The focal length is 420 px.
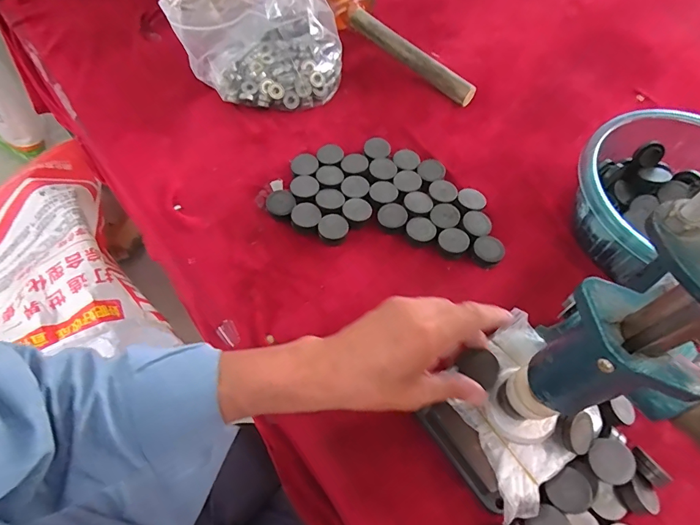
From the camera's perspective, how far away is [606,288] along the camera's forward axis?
22.1 centimetres

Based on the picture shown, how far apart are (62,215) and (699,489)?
124.3 cm

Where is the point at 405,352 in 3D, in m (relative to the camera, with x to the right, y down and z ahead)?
(0.037, 0.060, 0.283)

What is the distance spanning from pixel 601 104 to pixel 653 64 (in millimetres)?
131

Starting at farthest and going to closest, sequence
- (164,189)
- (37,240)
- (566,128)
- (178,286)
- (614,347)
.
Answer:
(37,240), (566,128), (164,189), (178,286), (614,347)

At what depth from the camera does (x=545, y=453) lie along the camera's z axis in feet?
1.12

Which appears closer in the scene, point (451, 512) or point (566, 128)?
point (451, 512)

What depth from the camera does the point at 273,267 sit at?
1.493 ft

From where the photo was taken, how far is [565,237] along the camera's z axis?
1.539 feet

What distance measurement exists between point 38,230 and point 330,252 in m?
0.97

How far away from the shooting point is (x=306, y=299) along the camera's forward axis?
0.44 meters

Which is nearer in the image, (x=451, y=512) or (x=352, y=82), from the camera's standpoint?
(x=451, y=512)

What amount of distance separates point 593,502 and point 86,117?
2.506 ft

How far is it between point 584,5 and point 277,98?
0.57 metres

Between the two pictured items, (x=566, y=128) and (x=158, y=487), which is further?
(x=566, y=128)

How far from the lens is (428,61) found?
585mm

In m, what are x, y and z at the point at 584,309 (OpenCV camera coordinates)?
(0.122, 0.025, 0.219)

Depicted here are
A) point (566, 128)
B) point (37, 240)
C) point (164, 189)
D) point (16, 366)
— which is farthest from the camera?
point (37, 240)

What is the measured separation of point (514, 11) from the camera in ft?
2.31

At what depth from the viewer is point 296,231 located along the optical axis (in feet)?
1.54

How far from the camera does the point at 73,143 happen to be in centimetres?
127.9

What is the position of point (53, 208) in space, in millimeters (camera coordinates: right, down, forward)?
(-731, -134, 1035)

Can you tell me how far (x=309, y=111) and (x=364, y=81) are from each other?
0.307 feet
